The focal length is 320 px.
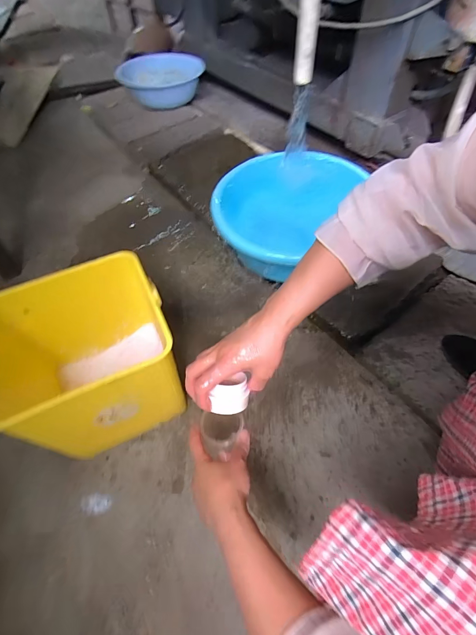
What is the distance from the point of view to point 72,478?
1.838ft

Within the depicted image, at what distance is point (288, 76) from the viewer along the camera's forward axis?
104.3cm

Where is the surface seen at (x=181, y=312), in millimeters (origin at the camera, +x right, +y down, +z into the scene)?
(-129, -14, 743)

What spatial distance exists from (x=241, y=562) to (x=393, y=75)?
115.9 cm

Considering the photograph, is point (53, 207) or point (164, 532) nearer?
point (164, 532)

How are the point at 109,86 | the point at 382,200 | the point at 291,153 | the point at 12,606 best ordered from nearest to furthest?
the point at 382,200
the point at 12,606
the point at 291,153
the point at 109,86

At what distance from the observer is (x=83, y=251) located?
87.1cm

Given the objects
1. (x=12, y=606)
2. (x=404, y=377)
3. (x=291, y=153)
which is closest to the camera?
(x=12, y=606)

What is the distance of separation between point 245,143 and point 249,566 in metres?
1.183

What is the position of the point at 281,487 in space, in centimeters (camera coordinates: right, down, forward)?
(7.1, 27.5, 53.5)

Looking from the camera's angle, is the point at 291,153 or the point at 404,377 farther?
the point at 291,153

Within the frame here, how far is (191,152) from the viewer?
1.113m

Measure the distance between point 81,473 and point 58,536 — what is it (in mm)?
89

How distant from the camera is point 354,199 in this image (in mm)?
338

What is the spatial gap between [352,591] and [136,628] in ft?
1.314

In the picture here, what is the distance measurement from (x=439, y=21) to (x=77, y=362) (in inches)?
42.90

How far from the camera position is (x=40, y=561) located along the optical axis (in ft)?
1.618

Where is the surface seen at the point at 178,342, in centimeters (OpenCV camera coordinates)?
(-12.8, 5.2, 70.6)

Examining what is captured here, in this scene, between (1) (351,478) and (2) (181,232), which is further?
(2) (181,232)

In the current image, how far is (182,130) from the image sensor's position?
1.157 metres

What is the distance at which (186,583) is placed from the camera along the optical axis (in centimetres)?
47.9

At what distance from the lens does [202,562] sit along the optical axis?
0.492m

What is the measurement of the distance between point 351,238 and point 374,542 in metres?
0.273
